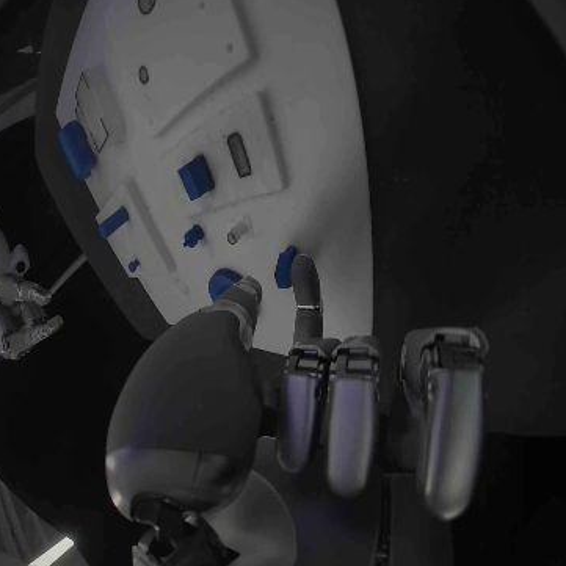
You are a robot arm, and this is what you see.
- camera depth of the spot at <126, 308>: 50 cm.
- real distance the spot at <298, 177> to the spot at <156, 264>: 21 cm.
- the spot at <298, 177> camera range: 14 cm.
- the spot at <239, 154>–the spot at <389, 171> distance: 9 cm.
